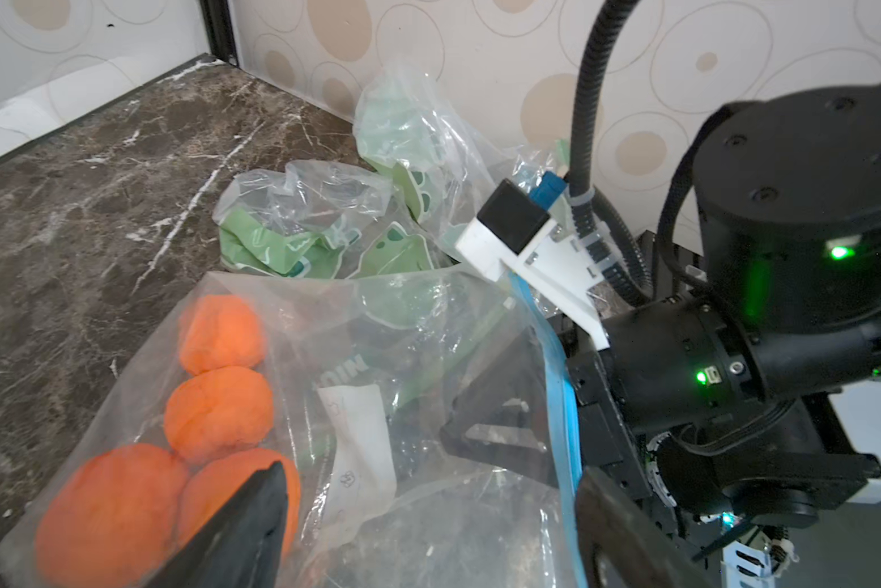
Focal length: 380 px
**Question:** Give the horizontal offset in the image from the fingertips to the blue zip strip at (557, 405).
(A) 6.1 centimeters right (B) 6.1 centimeters left
**Answer:** (A)

**Question:** If the hand keeps moving straight where it points, how far until the fingertips are level with the blue zip strip at (557, 405)?
(A) 27.1 centimeters (B) 6.9 centimeters (C) 53.7 centimeters (D) 13.7 centimeters
**Answer:** (B)

